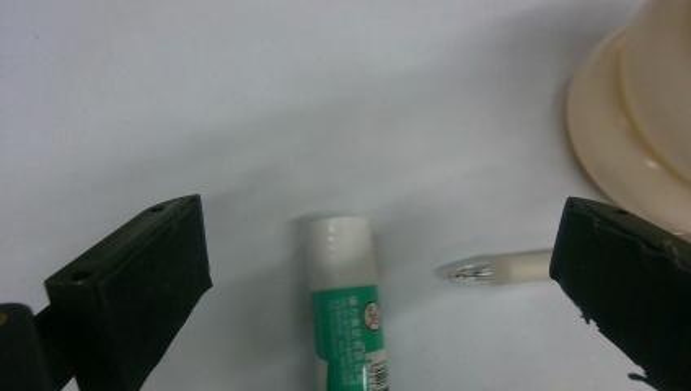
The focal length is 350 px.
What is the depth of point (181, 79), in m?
0.17
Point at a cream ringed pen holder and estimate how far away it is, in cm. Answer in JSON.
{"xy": [628, 139], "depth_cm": 13.8}
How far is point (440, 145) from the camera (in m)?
0.16
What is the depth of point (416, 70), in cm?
17.4
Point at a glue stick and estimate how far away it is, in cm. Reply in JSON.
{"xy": [349, 307], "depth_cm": 11.9}
